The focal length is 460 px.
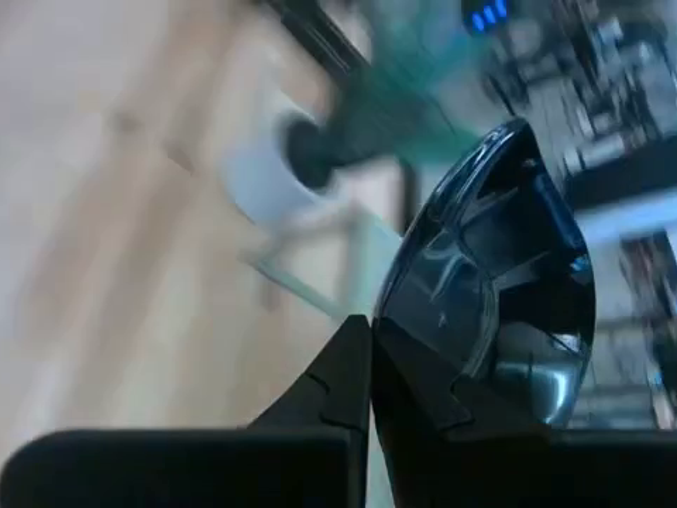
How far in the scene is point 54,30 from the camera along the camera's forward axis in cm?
34.0

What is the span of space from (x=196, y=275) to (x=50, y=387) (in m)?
0.137

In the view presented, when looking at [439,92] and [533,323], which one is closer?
[533,323]

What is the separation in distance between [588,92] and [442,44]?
4608 mm

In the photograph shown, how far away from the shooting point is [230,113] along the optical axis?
18.37 inches

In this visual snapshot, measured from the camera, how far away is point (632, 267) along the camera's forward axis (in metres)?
3.486

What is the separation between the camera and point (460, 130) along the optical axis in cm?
38.1

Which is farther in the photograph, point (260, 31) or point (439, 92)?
point (260, 31)

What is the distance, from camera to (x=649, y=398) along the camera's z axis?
9.799 feet

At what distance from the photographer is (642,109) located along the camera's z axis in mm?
4103

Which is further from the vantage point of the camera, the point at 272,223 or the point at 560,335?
the point at 272,223

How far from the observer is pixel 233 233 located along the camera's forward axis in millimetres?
425

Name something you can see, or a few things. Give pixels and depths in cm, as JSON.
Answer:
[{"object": "glossy plate", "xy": [494, 268], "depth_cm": 14.4}]

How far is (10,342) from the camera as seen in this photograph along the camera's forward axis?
0.264 meters

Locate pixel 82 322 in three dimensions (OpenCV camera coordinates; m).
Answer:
(-0.171, 0.046, 0.299)

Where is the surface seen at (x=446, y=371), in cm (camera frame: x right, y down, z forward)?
(1.8, 2.0, 7.6)

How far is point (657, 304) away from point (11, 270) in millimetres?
3873

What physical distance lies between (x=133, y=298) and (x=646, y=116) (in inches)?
194.08
